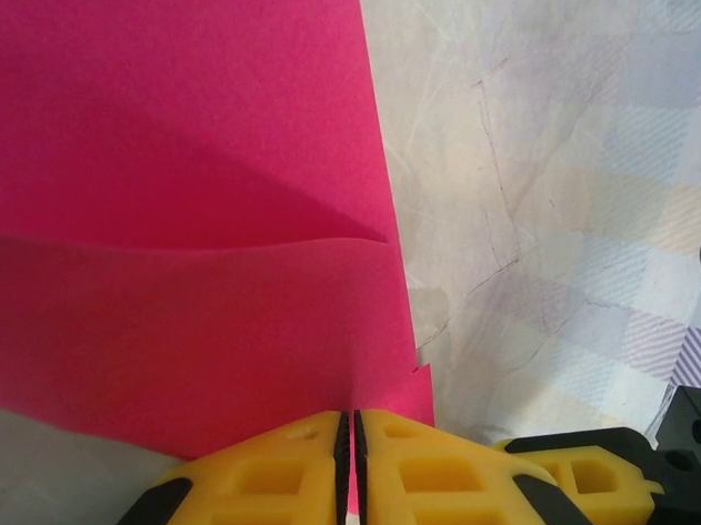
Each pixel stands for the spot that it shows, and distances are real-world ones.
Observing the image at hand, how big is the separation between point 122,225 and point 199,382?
27 mm

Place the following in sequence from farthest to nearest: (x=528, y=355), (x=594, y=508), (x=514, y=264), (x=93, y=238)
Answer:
(x=528, y=355), (x=514, y=264), (x=594, y=508), (x=93, y=238)

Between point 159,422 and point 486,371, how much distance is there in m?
0.106

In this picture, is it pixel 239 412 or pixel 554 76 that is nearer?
pixel 239 412

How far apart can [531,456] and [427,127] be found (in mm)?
102

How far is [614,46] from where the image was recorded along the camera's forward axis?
13.8cm

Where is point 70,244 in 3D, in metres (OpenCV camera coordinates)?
(-0.032, -0.002, 0.049)

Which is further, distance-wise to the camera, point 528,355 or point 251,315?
point 528,355

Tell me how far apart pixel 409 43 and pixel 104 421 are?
0.076 m

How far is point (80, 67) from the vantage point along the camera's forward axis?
0.045 metres

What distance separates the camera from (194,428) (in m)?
0.068

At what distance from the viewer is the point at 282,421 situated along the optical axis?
0.263 ft

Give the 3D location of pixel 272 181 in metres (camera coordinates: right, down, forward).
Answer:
(-0.011, -0.012, 0.064)

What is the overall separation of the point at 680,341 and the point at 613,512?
0.506 meters

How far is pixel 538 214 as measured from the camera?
0.439ft

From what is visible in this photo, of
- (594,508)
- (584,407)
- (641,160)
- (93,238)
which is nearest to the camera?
(93,238)

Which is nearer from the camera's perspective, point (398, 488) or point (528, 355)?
point (398, 488)

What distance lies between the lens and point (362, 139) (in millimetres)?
74

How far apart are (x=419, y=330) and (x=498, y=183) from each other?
4.3cm

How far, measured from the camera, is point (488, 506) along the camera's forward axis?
5.7 centimetres

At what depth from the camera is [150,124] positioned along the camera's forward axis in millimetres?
51

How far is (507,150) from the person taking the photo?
11.0cm

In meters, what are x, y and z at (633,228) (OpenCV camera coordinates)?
(0.140, -0.017, 0.215)
